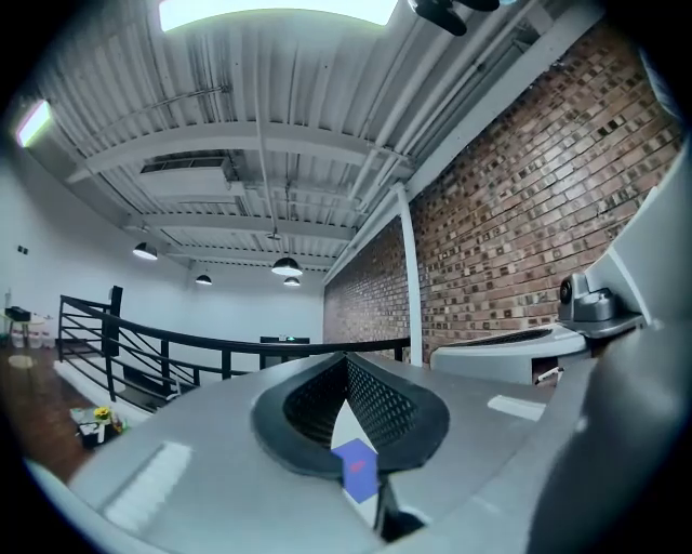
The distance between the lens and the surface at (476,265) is 90 centimeters.
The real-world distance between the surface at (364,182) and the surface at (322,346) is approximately 204 centimeters.
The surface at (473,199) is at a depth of 91 centimeters.
